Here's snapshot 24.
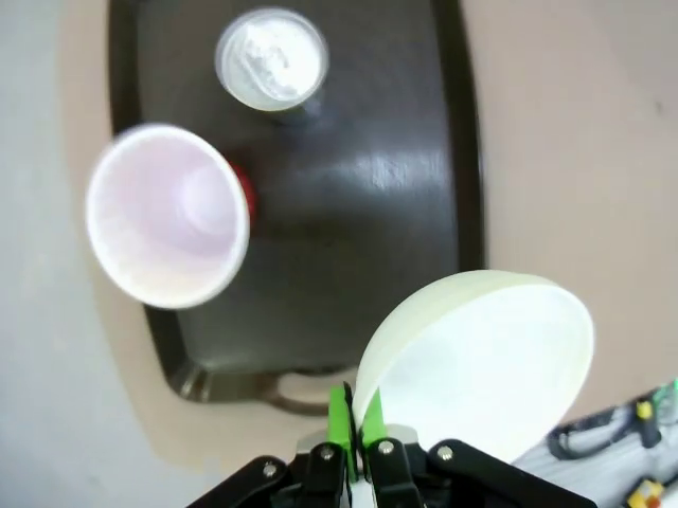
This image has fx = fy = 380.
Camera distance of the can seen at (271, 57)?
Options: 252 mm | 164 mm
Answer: 164 mm
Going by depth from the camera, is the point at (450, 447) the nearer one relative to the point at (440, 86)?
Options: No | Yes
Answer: Yes
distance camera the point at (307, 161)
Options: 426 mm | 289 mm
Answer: 289 mm
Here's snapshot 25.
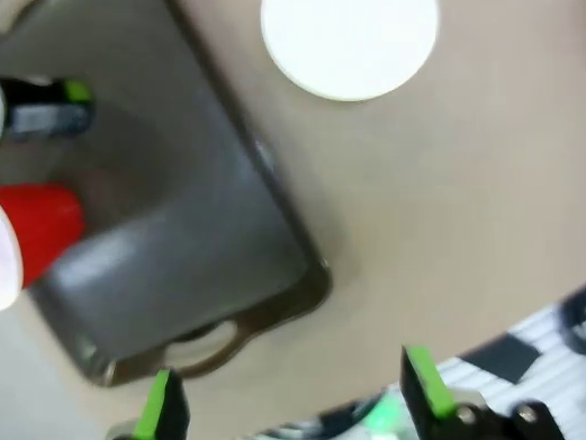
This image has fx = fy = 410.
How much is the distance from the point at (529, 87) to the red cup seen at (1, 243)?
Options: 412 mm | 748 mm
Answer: 412 mm
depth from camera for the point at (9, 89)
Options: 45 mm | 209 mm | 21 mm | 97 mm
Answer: 209 mm
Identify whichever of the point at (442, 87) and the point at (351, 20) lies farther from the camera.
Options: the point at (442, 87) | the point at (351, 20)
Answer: the point at (442, 87)
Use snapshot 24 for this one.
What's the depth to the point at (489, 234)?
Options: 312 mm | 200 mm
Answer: 312 mm
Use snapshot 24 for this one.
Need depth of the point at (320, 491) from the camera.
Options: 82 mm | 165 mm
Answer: 82 mm
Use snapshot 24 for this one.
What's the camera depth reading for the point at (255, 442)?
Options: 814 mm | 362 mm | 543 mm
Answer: 362 mm
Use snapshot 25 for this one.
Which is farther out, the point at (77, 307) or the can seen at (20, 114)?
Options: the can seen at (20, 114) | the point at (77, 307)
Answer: the point at (77, 307)
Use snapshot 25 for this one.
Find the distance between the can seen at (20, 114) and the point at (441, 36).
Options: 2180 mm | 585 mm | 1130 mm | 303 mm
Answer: 303 mm
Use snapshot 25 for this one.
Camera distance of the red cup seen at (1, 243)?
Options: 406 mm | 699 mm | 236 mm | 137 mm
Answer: 236 mm
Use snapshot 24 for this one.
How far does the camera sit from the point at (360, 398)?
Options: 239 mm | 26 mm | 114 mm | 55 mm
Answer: 114 mm
